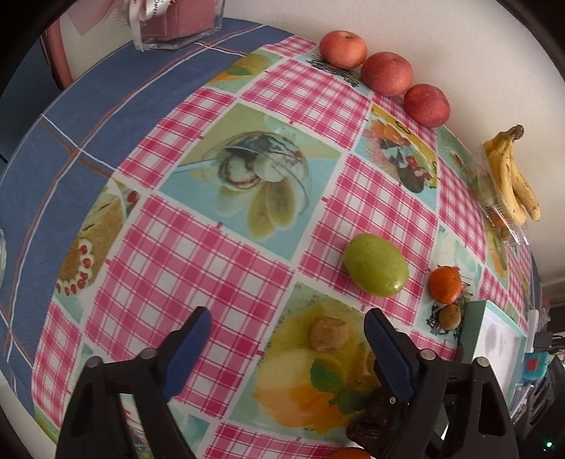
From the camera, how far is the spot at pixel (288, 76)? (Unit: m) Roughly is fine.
Depth: 0.20 meters.
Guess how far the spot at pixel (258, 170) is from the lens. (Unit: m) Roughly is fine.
Maybe 0.16 meters.
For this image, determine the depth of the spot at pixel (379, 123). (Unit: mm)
Depth: 210 millimeters.
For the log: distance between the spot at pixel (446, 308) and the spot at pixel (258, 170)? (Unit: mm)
~217 millimeters
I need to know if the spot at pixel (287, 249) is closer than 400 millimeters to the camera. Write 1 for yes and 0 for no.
1
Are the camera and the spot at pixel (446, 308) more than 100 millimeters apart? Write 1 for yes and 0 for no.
1
